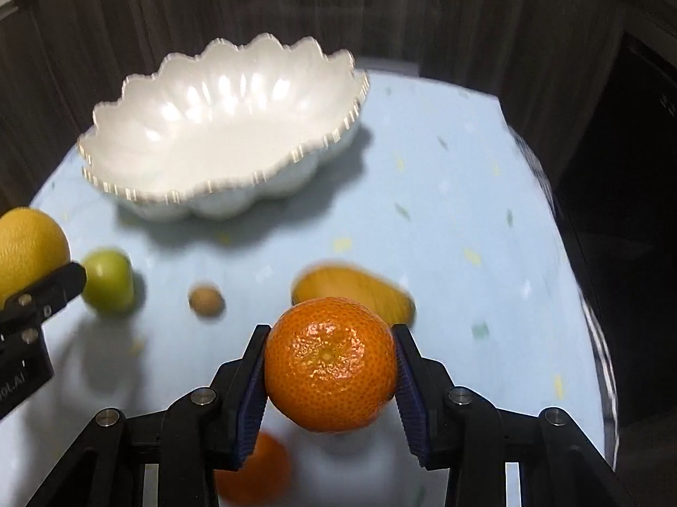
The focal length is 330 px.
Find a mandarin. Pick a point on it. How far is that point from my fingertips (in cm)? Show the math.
Where the fingertips would meet: at (333, 337), depth ≈ 12.9 cm
Mandarin: at (330, 352), depth ≈ 9.0 cm
Ahead = object depth - fingertip depth = 9.0 - 12.9 = -3.9 cm
Right of the fingertips ≈ -0.1 cm
Down from the fingertips ≈ -0.7 cm
Straight-line distance = sqrt(ahead^2 + right^2 + down^2) = sqrt((-3.9)^2 + (-0.1)^2 + (-0.7)^2) = 4.0 cm
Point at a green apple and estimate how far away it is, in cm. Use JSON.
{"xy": [108, 292], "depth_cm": 18.7}
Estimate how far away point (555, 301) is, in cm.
20.5
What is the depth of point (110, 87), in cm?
66.1
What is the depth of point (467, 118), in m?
0.347
